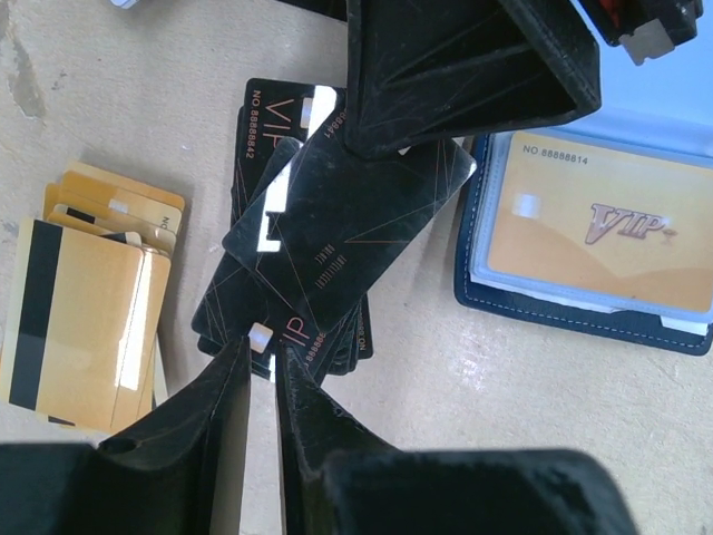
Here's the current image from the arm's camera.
Input: how far is the gold credit card @ (612, 225) in front of gripper along the direction its pointing
Report lengths in mm. Roughly is fine. Spell it out.
Output: Fifty-one millimetres
Input: How far left/right must the TCP travel to sit in line with the gold credit card @ (612, 225) in mm? Roughly is fine. Spell it out.
Output: Right one hundred thirty-one millimetres
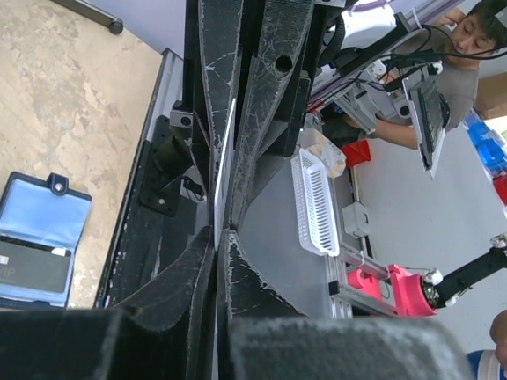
Input: how far is the card holder @ (25, 261) in front of gripper along the direction its pointing
Report lengths in mm. Roughly is fine. Spell it out.
Output: One hundred thirty-four millimetres
Input: How far left/right must the TCP travel to sit in line with the card holder @ (25, 261) in mm? Roughly is fine. Spell it out.
Output: Left two hundred thirty-nine millimetres
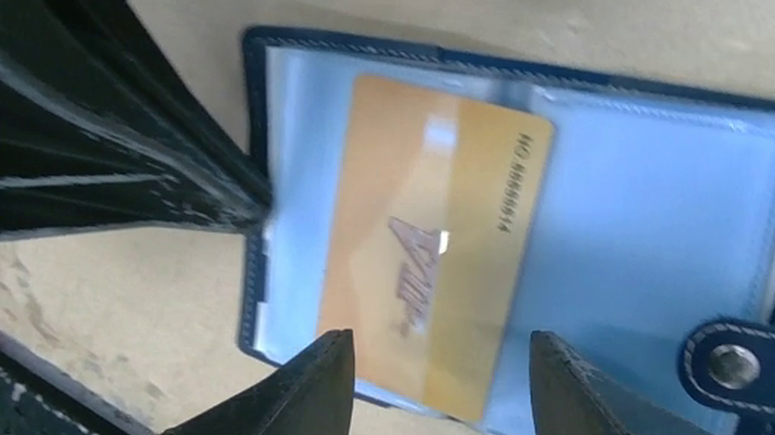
Input: how far is the gold card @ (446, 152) in front of gripper along the direction its pointing
Report lengths in mm. Roughly is fine. Spell it out.
Output: Forty-seven millimetres
Input: How far left/right must the TCP travel to sit in line with the gold card in mm? Roughly is fine. Spell it out.
Output: Right two millimetres
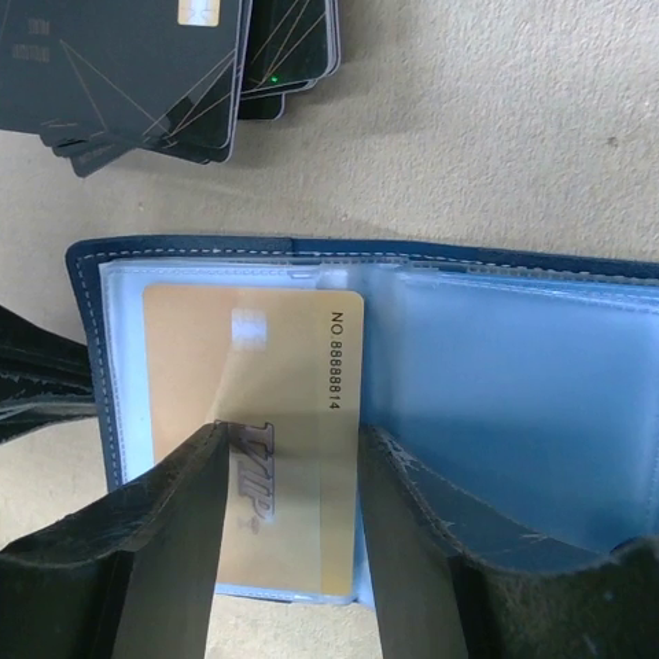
Input: how far is the gold-yellow VIP card @ (251, 349) in front of gripper along the direction its pointing
Report lengths in mm. Roughly is fine. Spell it out.
Output: Fifteen millimetres
Input: How far left/right must the TCP travel to sit in line with the gold-yellow VIP card @ (251, 349) in mm? Roughly is fine. Spell it out.
Output: Left nine millimetres
